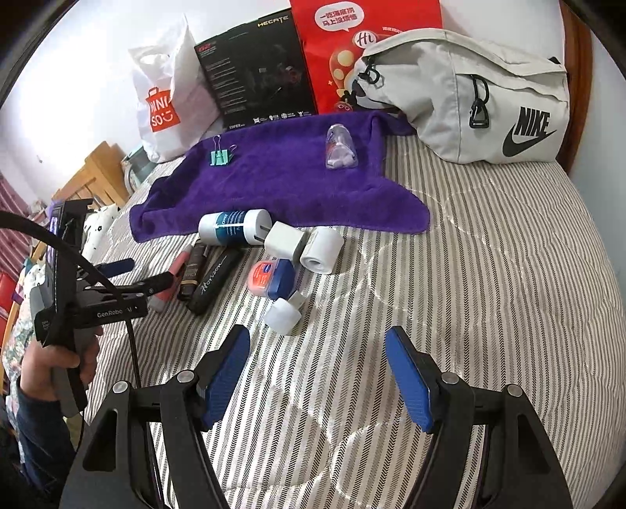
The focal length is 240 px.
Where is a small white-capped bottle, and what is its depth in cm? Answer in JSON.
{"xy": [283, 312], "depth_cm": 17.3}
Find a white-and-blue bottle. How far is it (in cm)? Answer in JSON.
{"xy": [234, 227], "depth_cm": 22.0}
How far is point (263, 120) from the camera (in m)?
0.419
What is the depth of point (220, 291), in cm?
22.0
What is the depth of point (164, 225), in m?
0.281
